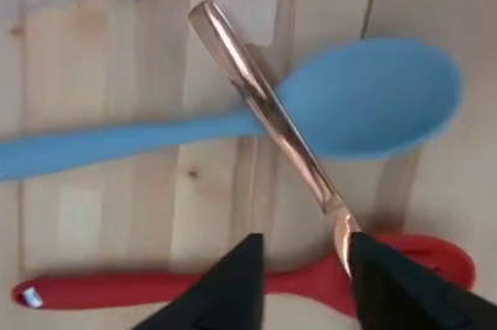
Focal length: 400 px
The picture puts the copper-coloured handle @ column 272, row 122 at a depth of 199 mm.
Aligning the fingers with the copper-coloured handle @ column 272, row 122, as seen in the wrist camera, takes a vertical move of 15 mm up.
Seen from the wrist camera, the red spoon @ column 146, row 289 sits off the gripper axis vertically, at 85 mm down.
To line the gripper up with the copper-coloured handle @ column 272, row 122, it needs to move 13 mm left.
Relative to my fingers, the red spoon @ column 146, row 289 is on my left.
